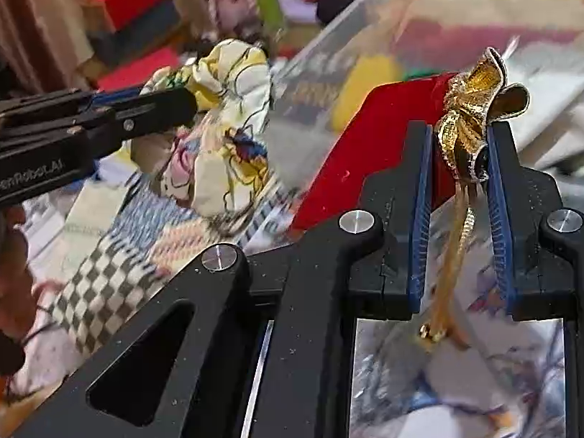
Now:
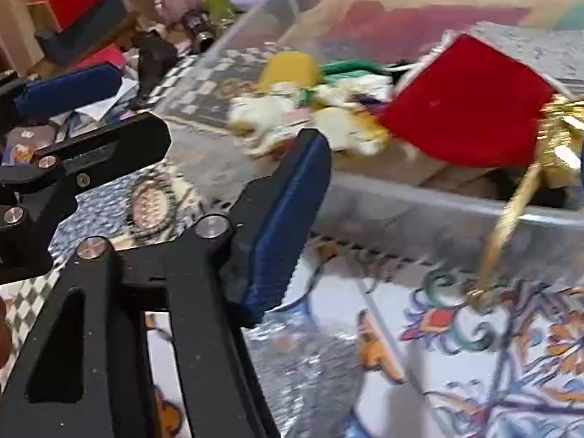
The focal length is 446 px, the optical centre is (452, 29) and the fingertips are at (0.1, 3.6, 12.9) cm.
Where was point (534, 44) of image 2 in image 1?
out of view
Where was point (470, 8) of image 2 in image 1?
[524, 28]
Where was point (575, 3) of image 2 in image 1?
out of view
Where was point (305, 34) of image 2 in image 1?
[374, 44]
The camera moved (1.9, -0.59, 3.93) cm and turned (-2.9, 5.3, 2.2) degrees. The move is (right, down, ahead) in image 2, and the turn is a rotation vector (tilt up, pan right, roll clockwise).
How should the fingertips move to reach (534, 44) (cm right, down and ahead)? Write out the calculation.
In image 1: out of view, so can't triangulate
Depth by eye ≈ 29.0 cm
Right of the camera = (x - centre x) * depth / focal length = (534 - 452) * 29.0 / 446 = 5.3 cm
Down from the camera = (y - centre y) * depth / focal length = (44 - 29) * 29.0 / 446 = 1.0 cm
From the fingertips = (right, down, depth) - fingertips = (5.3, 1.0, 29.0) - (0.1, 3.6, 12.9) = (5.2, -2.6, 16.1) cm
Would the fingertips close on that exact spot? no
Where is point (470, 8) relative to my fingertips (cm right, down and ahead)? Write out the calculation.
In image 1: (524, 28)
Lens distortion: too large to triangulate
Depth by eye ≈ 29.0 cm
Right of the camera = (x - centre x) * depth / focal length = (470 - 452) * 29.0 / 446 = 1.2 cm
Down from the camera = (y - centre y) * depth / focal length = (8 - 29) * 29.0 / 446 = -1.4 cm
From the fingertips = (right, down, depth) - fingertips = (1.2, -1.4, 29.0) - (0.1, 3.6, 12.9) = (1.1, -5.0, 16.1) cm
Would the fingertips close on that exact spot? no
